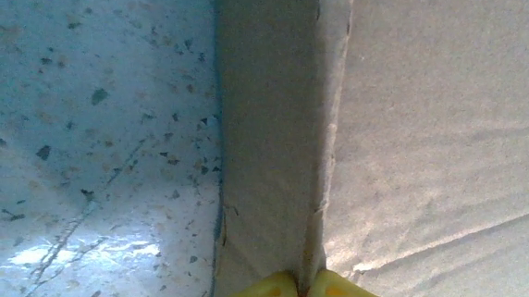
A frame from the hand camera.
How much approach distance remains between the fingertips and the cardboard at pixel column 405, row 80 in cm?
Answer: 6.5
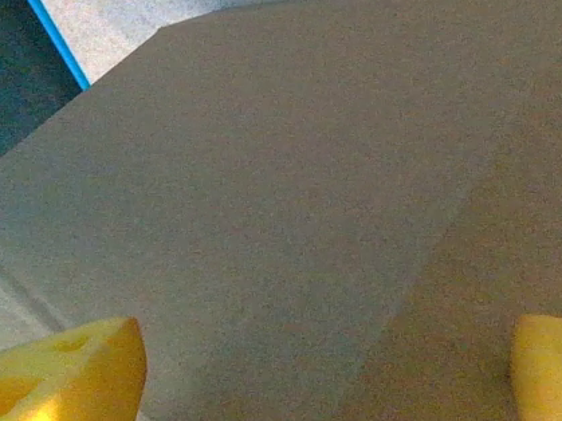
How much approach distance remains between the fingertips and the cardboard at pixel column 326, row 192 in cm?
Answer: 4.8
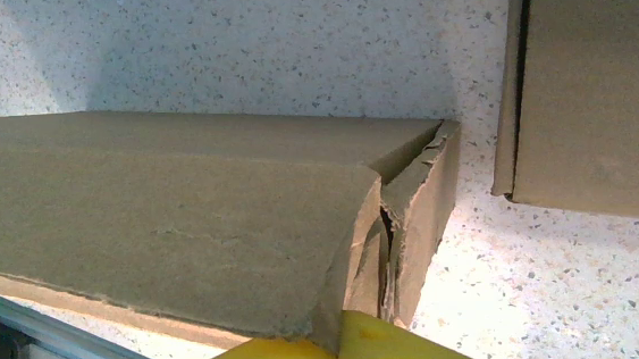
How much approach distance remains between the fingertips and the box at pixel column 596, row 119 in cm?
Answer: 10.0
